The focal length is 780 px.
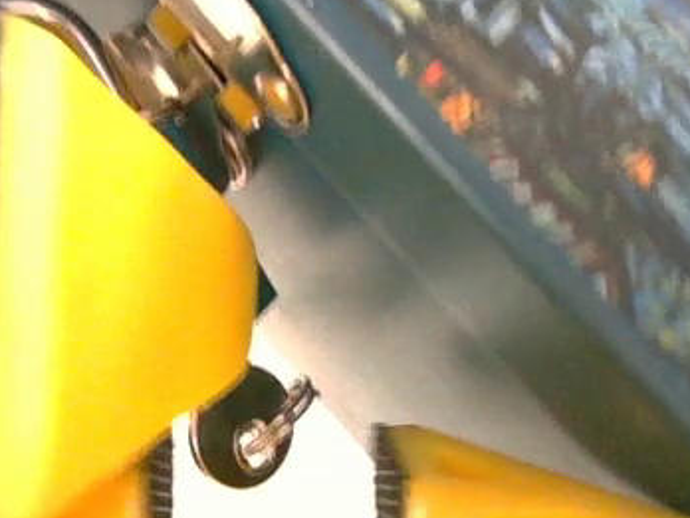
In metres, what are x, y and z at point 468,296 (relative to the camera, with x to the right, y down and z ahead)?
(0.013, 0.004, 0.084)

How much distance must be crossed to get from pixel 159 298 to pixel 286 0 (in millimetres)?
34

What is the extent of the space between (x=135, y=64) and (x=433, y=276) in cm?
4.2

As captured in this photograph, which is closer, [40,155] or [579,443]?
[40,155]

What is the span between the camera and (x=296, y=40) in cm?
7.8

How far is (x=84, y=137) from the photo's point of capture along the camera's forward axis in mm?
53

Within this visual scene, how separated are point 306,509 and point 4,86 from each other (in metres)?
0.138

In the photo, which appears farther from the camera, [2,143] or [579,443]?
[579,443]

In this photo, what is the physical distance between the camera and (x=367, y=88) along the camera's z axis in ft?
0.247

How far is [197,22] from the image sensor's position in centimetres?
8.4

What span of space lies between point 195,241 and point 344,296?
0.146 feet

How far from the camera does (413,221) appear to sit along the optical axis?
83mm

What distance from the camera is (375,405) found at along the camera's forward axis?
0.436ft

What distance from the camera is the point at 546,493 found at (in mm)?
78

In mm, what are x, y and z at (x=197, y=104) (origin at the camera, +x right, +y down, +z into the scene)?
(-18, -19, 92)

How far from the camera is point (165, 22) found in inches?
3.42

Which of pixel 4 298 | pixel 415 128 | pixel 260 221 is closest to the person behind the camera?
pixel 4 298
